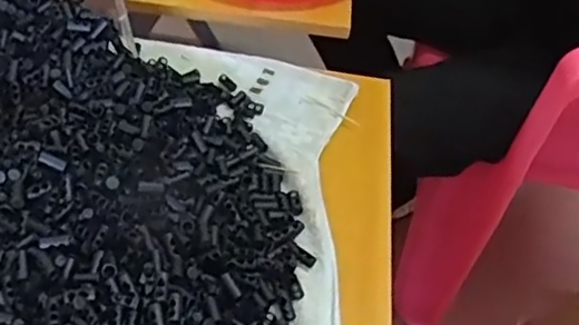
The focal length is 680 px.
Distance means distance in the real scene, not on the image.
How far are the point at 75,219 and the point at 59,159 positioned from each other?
0.138 ft

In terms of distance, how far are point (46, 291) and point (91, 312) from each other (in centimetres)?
3.8

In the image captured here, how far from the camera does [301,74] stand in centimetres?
63.9

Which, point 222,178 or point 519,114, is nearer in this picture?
point 222,178

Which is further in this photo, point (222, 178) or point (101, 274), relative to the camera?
point (222, 178)

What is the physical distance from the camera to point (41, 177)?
1.415 ft

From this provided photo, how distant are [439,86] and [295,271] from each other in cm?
43.4

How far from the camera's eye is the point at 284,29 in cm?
71.6

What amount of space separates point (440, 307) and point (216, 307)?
0.65m

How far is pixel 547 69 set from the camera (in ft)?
2.65

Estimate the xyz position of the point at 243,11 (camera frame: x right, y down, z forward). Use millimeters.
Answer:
(-49, -159, 711)

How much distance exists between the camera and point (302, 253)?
484mm

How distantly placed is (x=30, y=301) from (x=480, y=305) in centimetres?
76.0

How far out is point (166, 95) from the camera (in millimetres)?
537

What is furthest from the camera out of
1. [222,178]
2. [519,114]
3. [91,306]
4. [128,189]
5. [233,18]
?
[519,114]

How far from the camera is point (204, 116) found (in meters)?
0.57

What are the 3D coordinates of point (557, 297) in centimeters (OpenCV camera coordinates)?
(39.6, 20.1, 105.7)

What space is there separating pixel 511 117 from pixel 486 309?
0.35m

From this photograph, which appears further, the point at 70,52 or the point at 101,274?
the point at 70,52

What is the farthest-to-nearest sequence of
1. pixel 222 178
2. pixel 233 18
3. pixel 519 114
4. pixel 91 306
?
pixel 519 114 > pixel 233 18 > pixel 222 178 > pixel 91 306

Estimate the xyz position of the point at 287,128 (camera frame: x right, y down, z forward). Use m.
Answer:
(-0.002, -0.029, 0.587)

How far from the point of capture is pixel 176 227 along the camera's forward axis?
459mm

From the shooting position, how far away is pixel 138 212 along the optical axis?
17.94 inches
